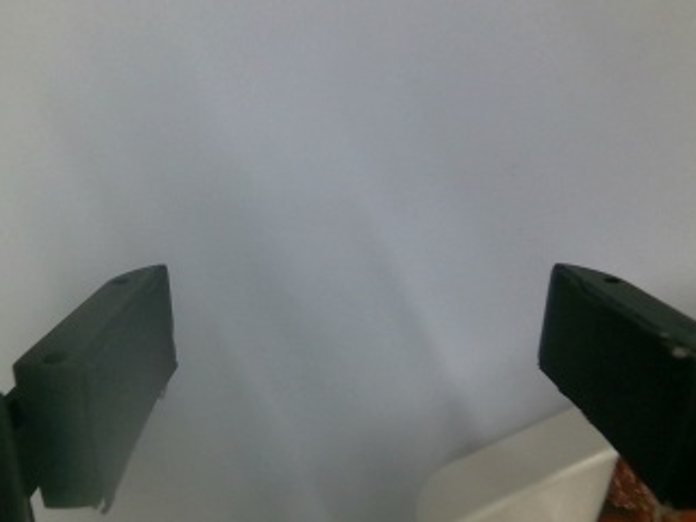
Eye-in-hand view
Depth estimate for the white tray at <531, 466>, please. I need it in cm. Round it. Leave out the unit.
17
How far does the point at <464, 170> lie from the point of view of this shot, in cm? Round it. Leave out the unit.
20
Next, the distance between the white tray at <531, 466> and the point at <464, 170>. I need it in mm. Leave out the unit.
113
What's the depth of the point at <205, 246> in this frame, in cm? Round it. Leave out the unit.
20
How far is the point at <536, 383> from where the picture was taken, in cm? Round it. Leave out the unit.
20
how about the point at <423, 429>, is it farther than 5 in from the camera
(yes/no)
yes
